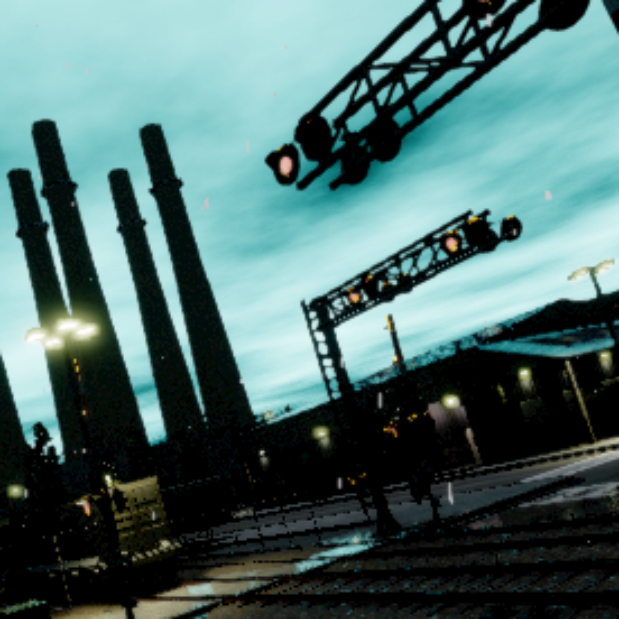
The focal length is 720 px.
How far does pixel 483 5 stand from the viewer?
9.96 m

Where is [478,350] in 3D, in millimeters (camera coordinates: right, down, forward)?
(10717, 3198, 51545)

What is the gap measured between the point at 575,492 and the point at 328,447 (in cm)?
3698

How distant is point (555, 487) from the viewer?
29846 millimetres

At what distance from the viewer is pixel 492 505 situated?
27366 mm

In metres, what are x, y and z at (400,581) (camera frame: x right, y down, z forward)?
(2.04, 6.55, 17.18)

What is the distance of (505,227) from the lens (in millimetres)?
22764

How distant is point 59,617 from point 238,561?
24.2 feet

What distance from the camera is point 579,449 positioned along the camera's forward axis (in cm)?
4520

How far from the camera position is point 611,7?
824cm

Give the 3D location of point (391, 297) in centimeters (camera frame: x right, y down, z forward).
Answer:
(247, -23, 2548)

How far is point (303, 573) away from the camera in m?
21.4

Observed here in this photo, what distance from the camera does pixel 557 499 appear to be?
26.9m

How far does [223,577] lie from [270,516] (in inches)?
1455

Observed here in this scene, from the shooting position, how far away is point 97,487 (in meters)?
18.8
